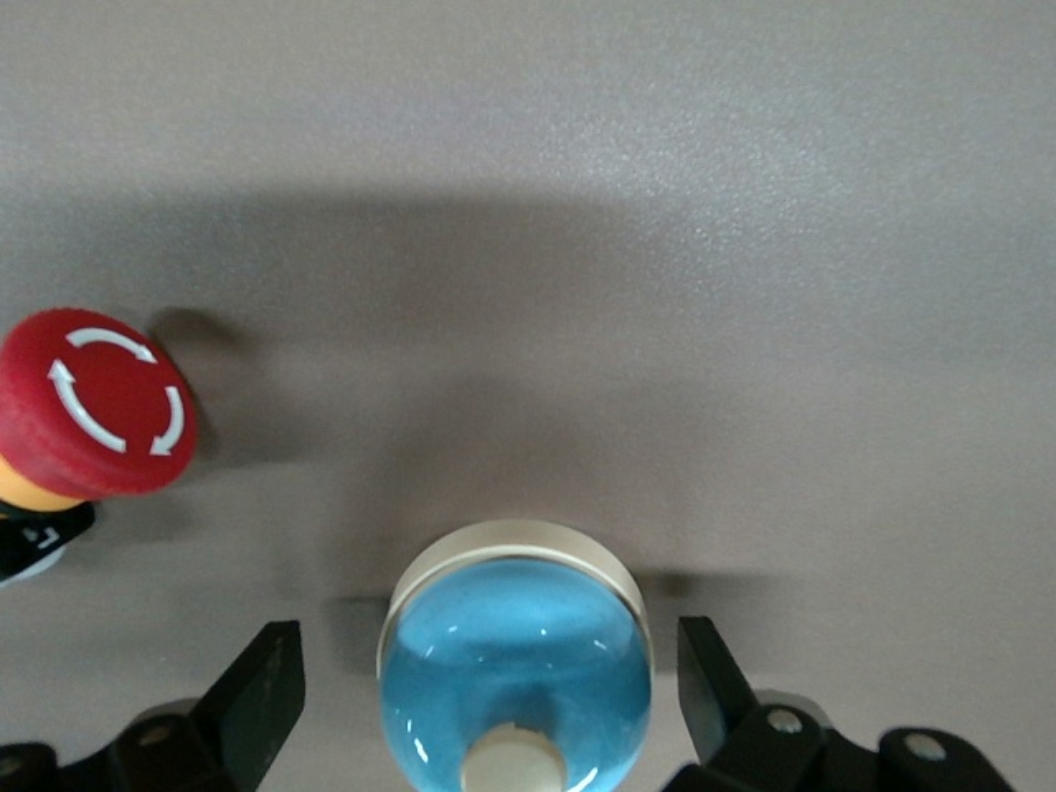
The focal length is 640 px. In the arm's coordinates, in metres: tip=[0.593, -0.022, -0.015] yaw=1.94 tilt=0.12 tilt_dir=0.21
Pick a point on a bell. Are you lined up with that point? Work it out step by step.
Bell: at (517, 670)
Spot straight below the gripper: (489, 631)
Error right in the image ≈ 0.009 m
Error up in the image ≈ 0.018 m (measured parallel to the ground, though from here the point appears below the landing spot)
Image right, in the arm's axes = (cos(yaw), sin(yaw)) = (cos(1.94), sin(1.94)) = (-0.361, 0.933)
Image up, in the arm's axes = (-sin(yaw), cos(yaw)) = (-0.933, -0.361)
Move = error right * image right + error up * image up = 0.009 * (-0.361, 0.933) + 0.018 * (-0.933, -0.361) = (-0.020, 0.002) m
Target = tip + move = (0.593, -0.022) + (-0.020, 0.002) = (0.573, -0.020) m
Distance to move = sqrt((-0.020)^2 + 0.002^2) = 0.02010 m
Lined up (within 0.02 m)? 0.02010 >= 0.02, so no
